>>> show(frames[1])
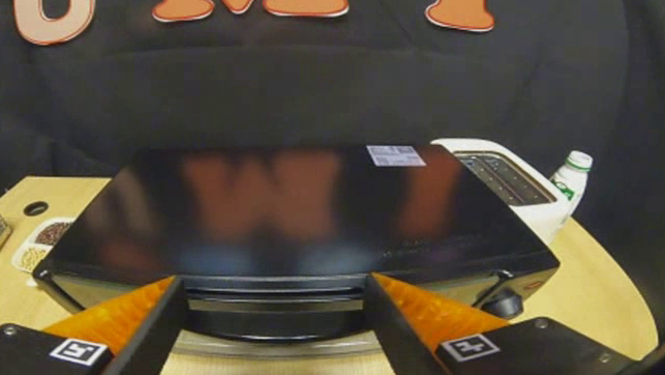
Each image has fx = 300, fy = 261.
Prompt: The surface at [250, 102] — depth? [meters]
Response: About 0.559 m from the camera.

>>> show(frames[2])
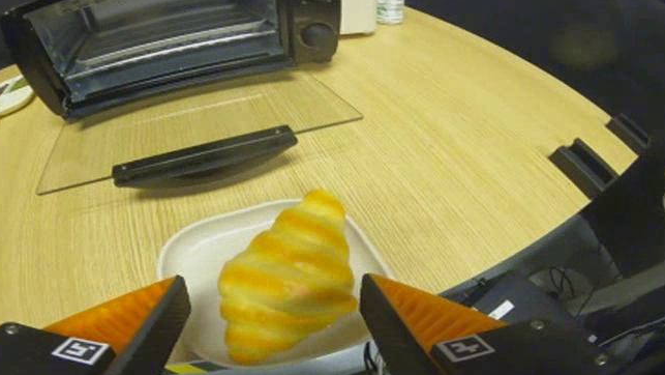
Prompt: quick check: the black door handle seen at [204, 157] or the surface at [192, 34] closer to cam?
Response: The black door handle seen at [204, 157], I think.

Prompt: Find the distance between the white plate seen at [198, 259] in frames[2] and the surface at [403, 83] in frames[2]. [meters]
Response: About 0.315 m, straight-line.

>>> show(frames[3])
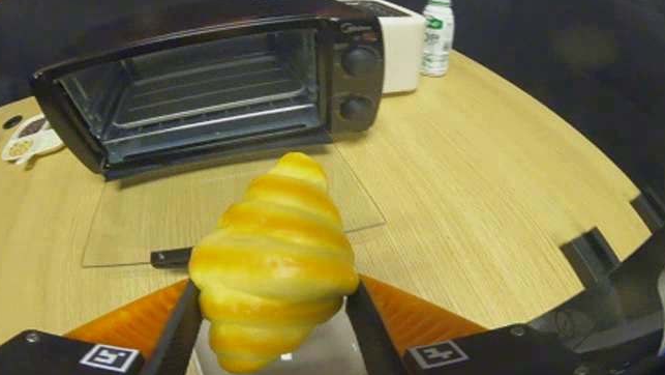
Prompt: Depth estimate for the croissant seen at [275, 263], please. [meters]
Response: Maybe 0.106 m.

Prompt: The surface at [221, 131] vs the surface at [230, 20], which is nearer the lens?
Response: The surface at [230, 20] is the nearer one.

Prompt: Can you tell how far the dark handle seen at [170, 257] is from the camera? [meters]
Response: 0.201 m.

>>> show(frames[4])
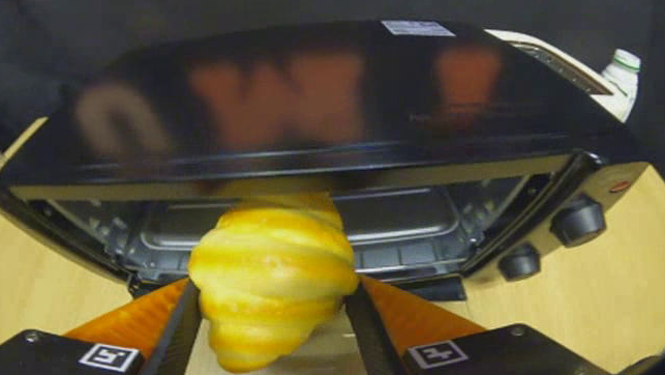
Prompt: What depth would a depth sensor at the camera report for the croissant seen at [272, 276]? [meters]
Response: It's 0.105 m away.

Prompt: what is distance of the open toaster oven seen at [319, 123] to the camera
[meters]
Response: 0.111 m from the camera.

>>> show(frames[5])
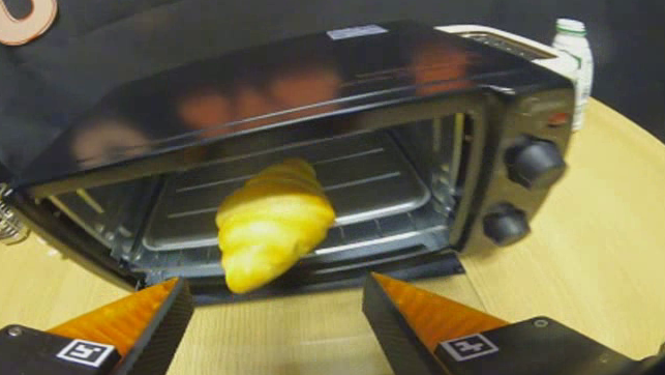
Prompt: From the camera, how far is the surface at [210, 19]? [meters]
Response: I'd say 0.469 m.

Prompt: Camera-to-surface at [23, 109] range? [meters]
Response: Approximately 0.433 m.

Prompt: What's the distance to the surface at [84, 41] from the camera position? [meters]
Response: I'd estimate 0.409 m.

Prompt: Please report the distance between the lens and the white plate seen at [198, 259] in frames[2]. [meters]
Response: 0.160 m, roughly.

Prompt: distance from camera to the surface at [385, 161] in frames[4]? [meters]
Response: The depth is 0.096 m.

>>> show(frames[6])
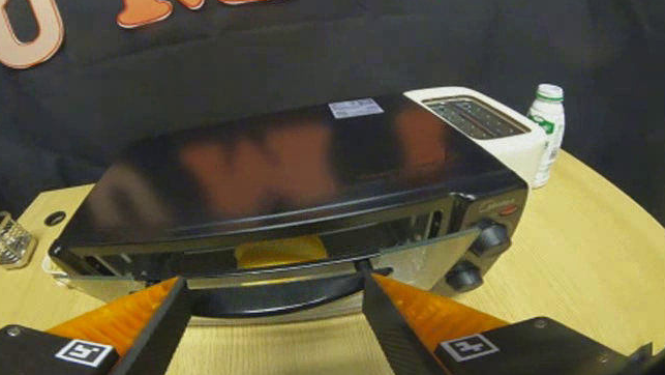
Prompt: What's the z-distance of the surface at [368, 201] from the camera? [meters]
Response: Around 0.163 m.

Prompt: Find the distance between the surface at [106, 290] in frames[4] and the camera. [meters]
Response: Roughly 0.183 m from the viewpoint.

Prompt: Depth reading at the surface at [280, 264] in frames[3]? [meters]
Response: That's 0.106 m.

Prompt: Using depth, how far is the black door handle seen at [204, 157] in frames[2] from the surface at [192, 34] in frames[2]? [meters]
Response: 0.181 m or so.

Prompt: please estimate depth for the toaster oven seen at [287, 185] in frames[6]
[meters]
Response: 0.179 m from the camera.

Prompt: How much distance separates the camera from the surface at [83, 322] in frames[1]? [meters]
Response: The camera is 0.067 m from the surface at [83, 322] in frames[1].

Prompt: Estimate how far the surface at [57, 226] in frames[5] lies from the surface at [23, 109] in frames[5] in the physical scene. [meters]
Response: It's about 0.779 m.

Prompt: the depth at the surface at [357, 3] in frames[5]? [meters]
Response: Around 0.491 m.

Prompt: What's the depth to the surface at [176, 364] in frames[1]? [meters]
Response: The surface at [176, 364] in frames[1] sits about 0.183 m away.

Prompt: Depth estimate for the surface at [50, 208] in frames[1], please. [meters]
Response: Depth: 0.299 m.

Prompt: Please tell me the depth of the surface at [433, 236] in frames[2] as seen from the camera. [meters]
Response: I'd estimate 0.205 m.

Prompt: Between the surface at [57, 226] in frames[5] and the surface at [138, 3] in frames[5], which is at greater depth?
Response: The surface at [138, 3] in frames[5] sits farther back.

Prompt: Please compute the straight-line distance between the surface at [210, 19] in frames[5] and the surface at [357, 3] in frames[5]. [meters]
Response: Straight line: 0.308 m.

